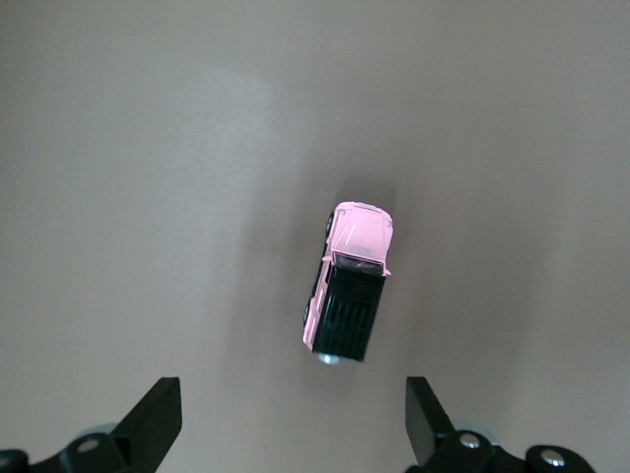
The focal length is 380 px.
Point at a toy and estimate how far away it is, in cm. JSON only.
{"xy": [340, 312], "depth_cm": 29.1}
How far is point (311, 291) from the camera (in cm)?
33.8
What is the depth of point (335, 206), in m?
0.333
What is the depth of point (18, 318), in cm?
31.4
